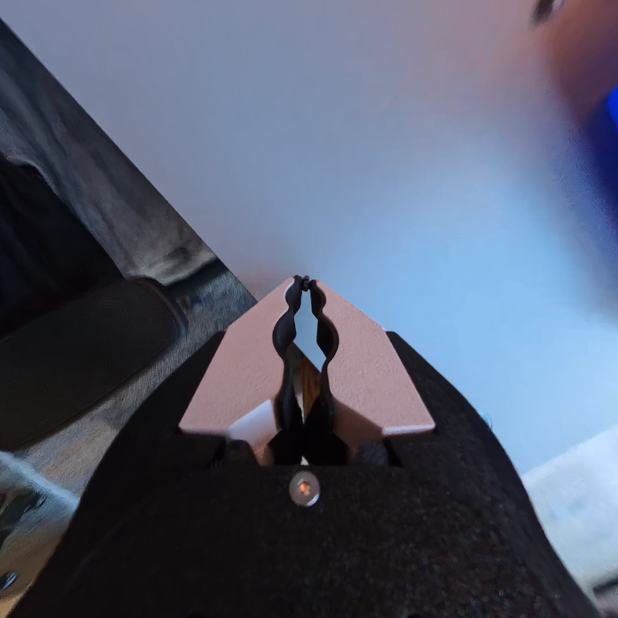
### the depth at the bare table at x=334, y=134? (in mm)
The depth of the bare table at x=334, y=134 is 145 mm.

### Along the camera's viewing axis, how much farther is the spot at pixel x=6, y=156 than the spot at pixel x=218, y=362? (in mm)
The spot at pixel x=6, y=156 is farther from the camera than the spot at pixel x=218, y=362 by 131 mm.

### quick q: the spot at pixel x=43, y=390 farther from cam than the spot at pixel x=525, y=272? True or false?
true

